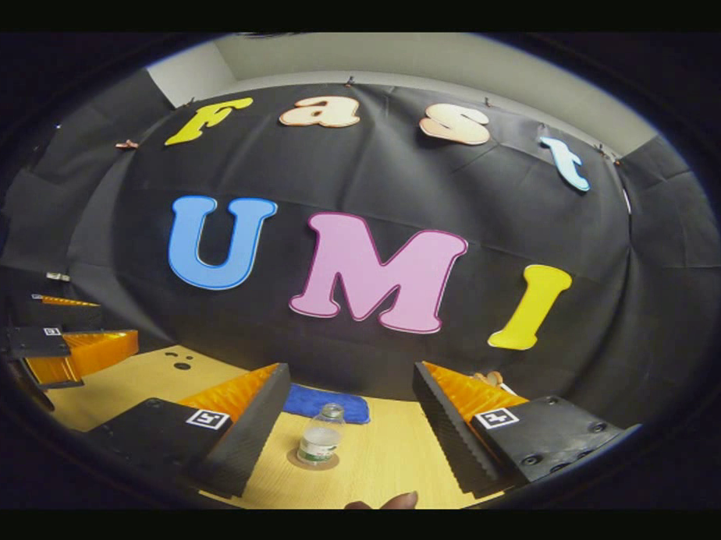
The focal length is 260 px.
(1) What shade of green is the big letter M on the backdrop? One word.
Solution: Pink
(2) Is the gap between the camera and the surface at (456, 181) smaller than 100 centimetres?
Solution: Yes
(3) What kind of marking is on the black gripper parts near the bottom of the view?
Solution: Each has a square black-and-white fiducial-style tag on it.
(4) Is it the case that the round coaster at (328, 464) lies farther from the camera than the surface at (264, 273)?
Solution: No
(5) From where this photo was taken, how far away is the surface at (528, 377) (cm)?
Solution: 66.6 centimetres
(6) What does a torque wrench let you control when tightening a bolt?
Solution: The torque applied to it
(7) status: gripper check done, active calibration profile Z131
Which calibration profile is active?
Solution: Profile Z131
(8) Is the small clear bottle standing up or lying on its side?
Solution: It's standing upright on the table.
(9) Which one is less deep in the scene, the surface at (313, 306) or the surface at (542, 405)?
Solution: The surface at (542, 405)
